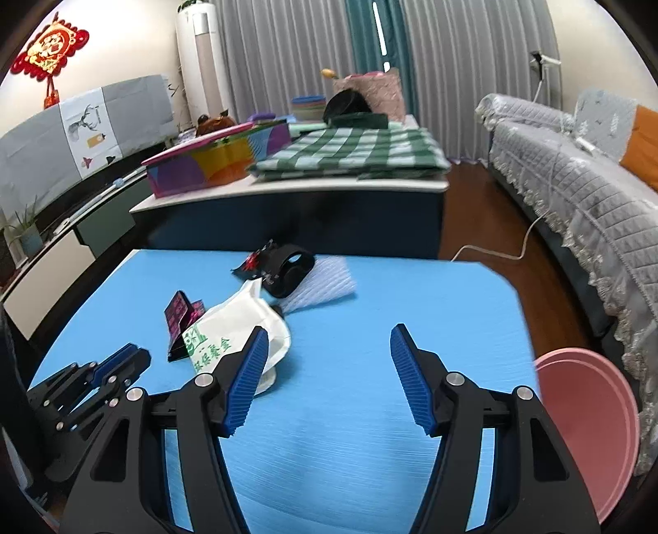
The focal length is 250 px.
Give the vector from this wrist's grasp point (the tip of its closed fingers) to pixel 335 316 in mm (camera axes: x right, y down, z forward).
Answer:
(6, 11, 128)

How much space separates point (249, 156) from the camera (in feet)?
1.237

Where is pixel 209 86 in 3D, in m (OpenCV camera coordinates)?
(-0.918, -1.423, 1.408)

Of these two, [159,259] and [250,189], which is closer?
[250,189]

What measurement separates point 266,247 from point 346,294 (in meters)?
0.133

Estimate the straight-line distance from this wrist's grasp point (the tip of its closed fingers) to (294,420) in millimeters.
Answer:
99

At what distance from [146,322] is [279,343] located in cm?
23.5

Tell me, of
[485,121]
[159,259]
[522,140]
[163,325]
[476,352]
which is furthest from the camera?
[485,121]

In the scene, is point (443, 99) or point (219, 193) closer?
point (219, 193)

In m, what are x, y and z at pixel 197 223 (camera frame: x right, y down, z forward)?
(-0.217, -0.077, 0.374)

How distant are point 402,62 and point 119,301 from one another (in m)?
2.120

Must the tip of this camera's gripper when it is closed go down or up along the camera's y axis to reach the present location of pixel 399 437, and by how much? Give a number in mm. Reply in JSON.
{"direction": "down", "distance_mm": 87}

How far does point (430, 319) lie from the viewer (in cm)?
23.4

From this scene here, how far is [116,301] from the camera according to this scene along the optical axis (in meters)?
0.327

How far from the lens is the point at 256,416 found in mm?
179

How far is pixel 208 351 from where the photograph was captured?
0.635 ft

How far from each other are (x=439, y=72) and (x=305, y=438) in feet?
7.172

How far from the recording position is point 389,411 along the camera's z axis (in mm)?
171

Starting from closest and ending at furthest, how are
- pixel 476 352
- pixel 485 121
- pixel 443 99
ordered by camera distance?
pixel 476 352 < pixel 485 121 < pixel 443 99

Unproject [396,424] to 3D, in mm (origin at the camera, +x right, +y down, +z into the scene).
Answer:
(51, 117, 161)

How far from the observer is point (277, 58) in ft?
5.050

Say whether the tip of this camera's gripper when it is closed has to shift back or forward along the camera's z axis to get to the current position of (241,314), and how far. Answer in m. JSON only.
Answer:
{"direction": "forward", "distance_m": 0.072}

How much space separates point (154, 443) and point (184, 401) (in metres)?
0.022

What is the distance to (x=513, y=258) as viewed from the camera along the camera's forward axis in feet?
2.359

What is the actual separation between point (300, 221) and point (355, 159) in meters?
0.105

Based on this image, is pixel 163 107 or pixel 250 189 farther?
pixel 163 107

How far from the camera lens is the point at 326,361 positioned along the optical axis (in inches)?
8.51
